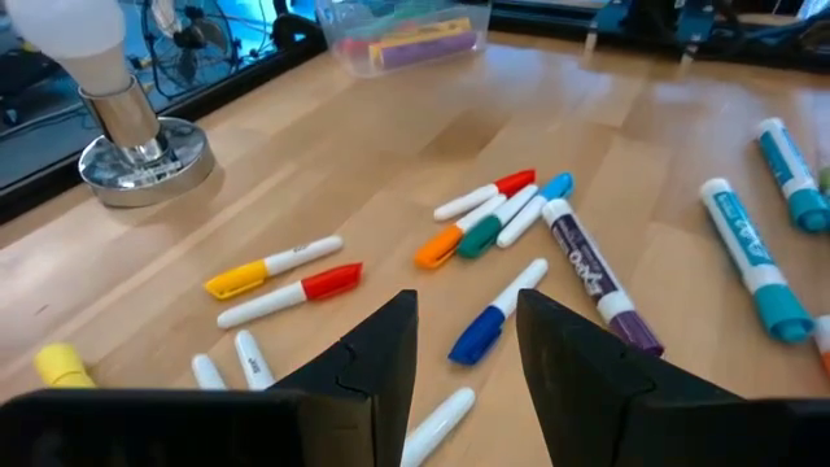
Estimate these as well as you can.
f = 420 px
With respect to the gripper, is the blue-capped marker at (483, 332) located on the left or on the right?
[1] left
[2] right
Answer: 2
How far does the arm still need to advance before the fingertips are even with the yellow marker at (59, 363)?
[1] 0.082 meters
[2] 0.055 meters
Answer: 1
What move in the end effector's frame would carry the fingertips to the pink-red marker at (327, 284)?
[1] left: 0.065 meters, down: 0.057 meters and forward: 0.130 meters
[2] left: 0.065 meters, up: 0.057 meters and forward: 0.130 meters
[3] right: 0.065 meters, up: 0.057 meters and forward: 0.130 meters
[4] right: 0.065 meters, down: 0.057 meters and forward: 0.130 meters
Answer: 1
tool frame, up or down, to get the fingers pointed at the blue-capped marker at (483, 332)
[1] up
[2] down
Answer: 2
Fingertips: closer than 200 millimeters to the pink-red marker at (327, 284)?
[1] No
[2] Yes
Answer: 2
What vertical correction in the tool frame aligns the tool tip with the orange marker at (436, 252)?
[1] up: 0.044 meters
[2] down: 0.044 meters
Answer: 2
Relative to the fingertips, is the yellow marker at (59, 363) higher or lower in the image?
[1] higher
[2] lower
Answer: 2
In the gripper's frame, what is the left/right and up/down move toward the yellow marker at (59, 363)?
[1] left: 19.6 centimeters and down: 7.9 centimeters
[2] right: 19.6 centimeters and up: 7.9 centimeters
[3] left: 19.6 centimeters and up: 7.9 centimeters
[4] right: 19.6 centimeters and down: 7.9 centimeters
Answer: 1
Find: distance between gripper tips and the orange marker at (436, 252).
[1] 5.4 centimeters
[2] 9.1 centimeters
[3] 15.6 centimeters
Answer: 3
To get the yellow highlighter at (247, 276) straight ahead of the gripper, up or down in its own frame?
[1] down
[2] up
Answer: 1
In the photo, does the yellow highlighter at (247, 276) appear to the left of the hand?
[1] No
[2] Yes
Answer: 2
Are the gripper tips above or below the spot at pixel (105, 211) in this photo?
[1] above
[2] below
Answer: 2
